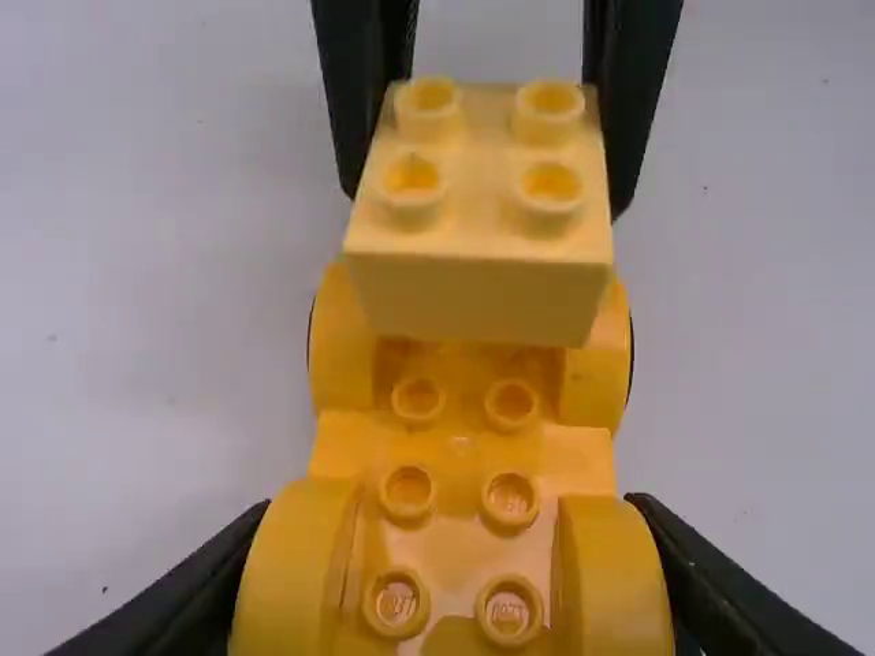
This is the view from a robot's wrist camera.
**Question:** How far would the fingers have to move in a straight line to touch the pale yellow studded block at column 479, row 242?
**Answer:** 54 mm

